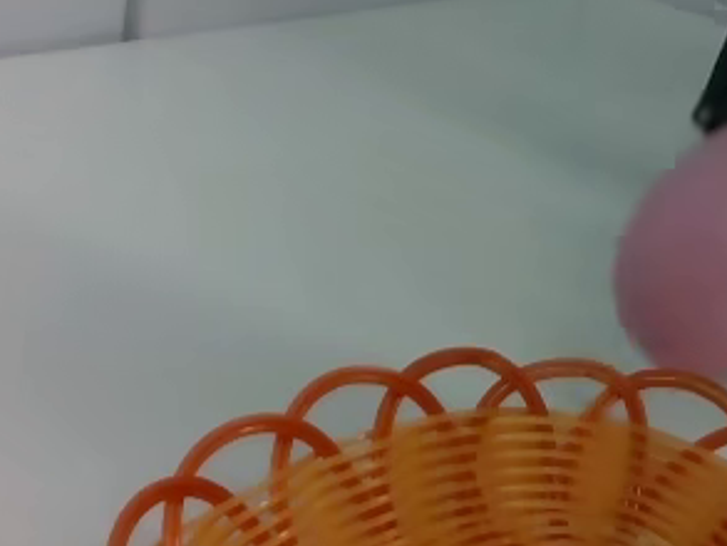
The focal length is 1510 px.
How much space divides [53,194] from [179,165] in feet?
0.18

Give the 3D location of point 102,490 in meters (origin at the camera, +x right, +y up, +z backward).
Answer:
(-0.057, -0.048, -0.337)

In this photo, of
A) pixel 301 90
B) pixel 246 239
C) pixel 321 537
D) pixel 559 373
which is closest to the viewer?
pixel 321 537

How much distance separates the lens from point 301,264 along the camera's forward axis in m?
0.46

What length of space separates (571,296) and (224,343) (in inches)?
4.91

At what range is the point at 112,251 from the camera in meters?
0.45

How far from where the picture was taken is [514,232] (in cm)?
51.9

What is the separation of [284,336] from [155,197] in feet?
0.30

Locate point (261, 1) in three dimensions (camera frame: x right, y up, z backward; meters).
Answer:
(-0.044, 0.118, -0.680)

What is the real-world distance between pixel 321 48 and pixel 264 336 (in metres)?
0.28

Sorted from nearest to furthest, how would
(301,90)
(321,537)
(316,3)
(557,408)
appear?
(321,537) < (557,408) < (301,90) < (316,3)

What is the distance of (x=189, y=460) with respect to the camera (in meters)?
0.29

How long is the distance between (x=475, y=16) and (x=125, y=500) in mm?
487

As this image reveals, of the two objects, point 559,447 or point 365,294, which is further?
point 365,294

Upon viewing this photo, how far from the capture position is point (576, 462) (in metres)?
0.34

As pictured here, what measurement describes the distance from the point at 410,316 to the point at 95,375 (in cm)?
10.1

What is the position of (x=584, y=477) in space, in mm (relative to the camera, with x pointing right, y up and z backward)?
(50, -46, -337)

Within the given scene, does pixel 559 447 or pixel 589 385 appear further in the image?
pixel 589 385

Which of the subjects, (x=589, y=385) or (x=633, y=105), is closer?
(x=589, y=385)

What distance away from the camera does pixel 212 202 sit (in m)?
0.49

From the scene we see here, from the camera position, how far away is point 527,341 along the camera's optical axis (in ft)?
1.45

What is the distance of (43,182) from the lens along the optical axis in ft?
1.59

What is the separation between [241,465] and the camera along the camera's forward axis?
0.36m
